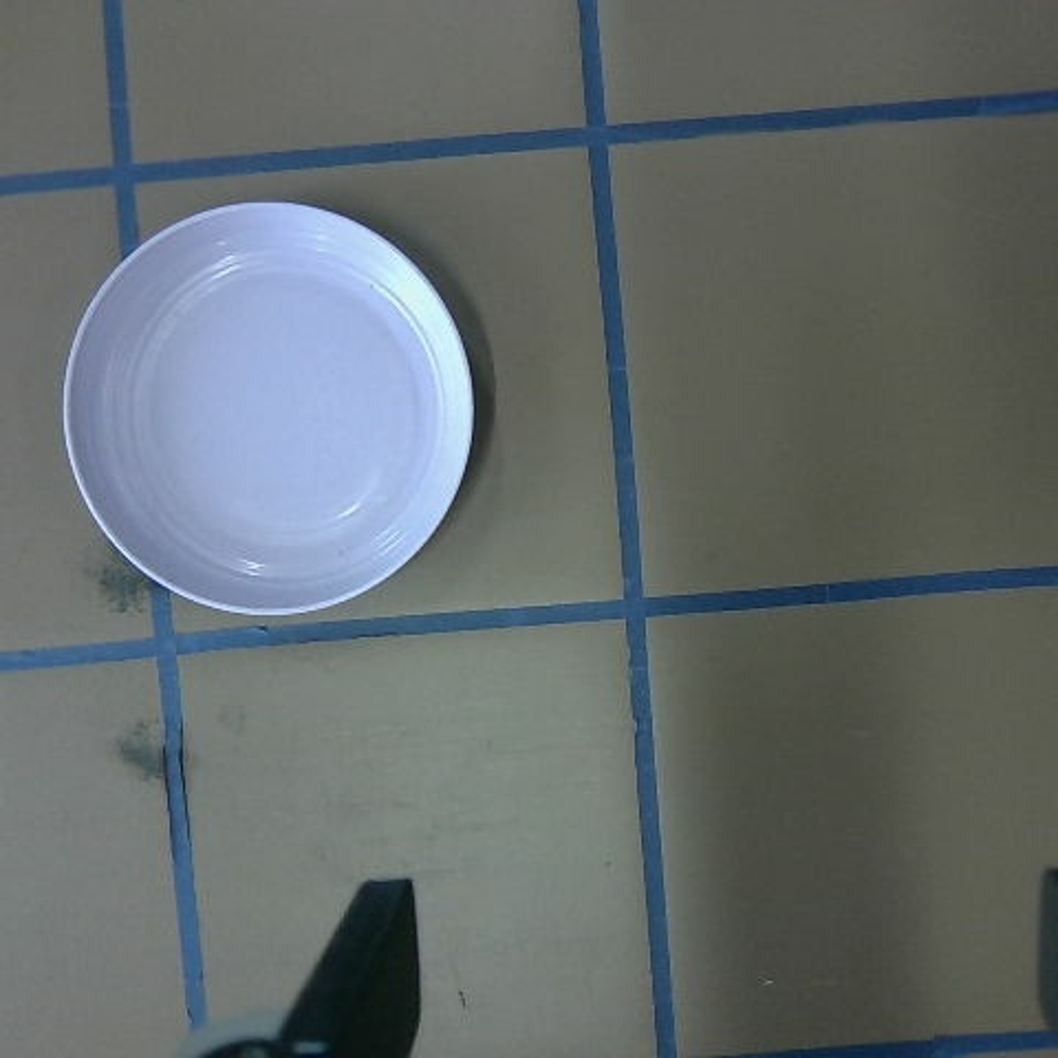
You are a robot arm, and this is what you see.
From the image, the width of the plate seen at <270, 386> is estimated at 19.7 cm.
From the viewpoint of this photo, the plate seen at <270, 386> is 51.2 cm away.
